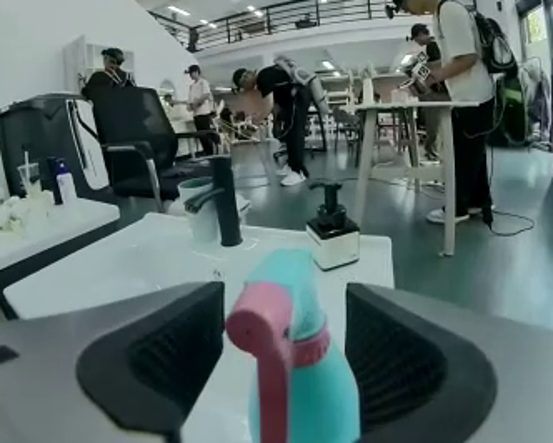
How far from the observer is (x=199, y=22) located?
514.2cm

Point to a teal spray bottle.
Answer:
(313,402)

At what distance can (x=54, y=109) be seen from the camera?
138.0 cm

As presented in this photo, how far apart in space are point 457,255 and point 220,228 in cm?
120.4

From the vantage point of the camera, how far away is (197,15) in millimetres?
5000

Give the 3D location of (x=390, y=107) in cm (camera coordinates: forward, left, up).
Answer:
(90.7, -47.7, 45.7)

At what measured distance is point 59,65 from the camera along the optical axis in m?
2.128

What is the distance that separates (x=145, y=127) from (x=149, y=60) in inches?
124.73

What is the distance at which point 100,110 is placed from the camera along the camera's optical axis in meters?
1.039

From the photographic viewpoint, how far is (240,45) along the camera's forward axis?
509.4cm

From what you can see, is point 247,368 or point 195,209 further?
point 195,209

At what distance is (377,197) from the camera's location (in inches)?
78.79

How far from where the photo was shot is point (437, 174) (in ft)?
3.314

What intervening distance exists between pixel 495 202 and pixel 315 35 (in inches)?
198.38

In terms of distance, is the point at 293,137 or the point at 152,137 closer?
the point at 152,137

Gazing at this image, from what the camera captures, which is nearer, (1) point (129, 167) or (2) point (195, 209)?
(2) point (195, 209)

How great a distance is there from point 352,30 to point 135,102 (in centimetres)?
515.9

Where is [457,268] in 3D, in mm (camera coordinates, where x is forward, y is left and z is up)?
(1039, -831, -255)
